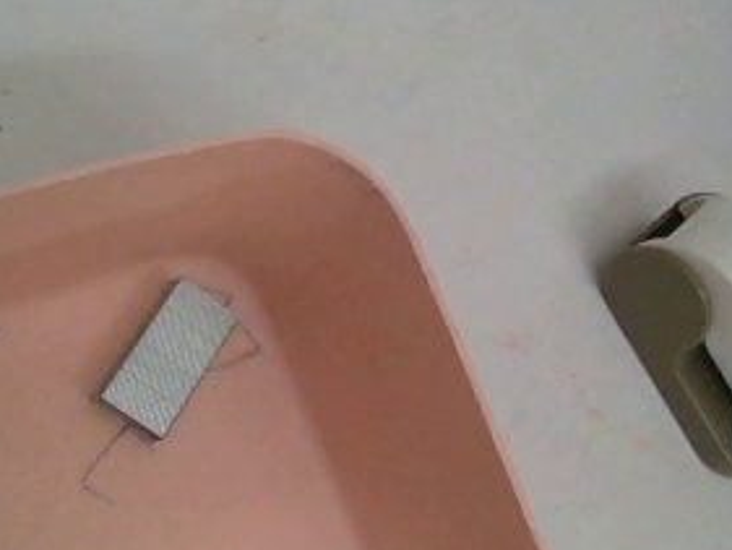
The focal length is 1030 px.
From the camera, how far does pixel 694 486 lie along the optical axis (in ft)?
0.759

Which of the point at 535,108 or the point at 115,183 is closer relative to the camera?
the point at 115,183

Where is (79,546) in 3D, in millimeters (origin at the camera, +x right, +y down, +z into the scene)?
(-46, 43, 162)

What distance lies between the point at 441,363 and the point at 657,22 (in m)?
0.142

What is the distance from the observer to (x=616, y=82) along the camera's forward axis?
0.248 metres

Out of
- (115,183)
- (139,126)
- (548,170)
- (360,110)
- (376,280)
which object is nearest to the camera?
(115,183)

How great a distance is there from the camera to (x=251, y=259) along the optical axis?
180mm

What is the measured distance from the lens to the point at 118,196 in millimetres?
146

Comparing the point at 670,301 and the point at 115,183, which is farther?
the point at 670,301

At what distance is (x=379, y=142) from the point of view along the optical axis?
210 mm

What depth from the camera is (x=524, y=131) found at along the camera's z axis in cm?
23.0

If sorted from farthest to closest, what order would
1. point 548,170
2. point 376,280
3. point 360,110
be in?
1. point 548,170
2. point 360,110
3. point 376,280

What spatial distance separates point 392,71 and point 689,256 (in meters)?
0.072

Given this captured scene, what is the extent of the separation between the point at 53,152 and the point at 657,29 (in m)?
0.155

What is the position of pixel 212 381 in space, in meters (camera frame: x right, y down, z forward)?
(-0.027, 0.019, 0.180)

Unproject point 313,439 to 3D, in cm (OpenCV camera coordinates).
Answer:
(-0.9, 3.0, 18.5)

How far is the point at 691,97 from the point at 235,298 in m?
0.138

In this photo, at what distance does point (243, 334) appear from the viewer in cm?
18.5

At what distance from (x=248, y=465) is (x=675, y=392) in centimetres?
10.3

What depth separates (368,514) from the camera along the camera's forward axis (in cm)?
18.4

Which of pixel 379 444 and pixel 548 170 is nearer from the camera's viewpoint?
pixel 379 444

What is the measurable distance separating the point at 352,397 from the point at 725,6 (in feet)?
0.550

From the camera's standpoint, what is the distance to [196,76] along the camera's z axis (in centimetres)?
19.4
